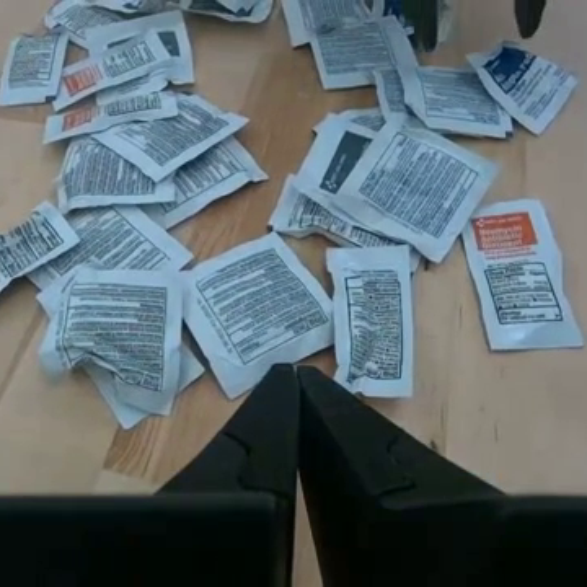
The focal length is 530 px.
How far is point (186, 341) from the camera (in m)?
0.19
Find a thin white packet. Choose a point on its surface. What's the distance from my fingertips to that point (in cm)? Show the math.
Where the fingertips would meet: pixel (295, 385), depth ≈ 10.9 cm
Thin white packet: pixel (369, 271), depth ≈ 19.8 cm
Forward = object depth - fingertip depth = 19.8 - 10.9 = 8.9 cm
Right of the fingertips ≈ 3.6 cm
Down from the fingertips ≈ -2.8 cm
Distance = √(forward² + right² + down²) = √(8.9² + 3.6² + (-2.8)²) = 10.0 cm
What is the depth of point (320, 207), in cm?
21.0
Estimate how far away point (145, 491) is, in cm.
16.3
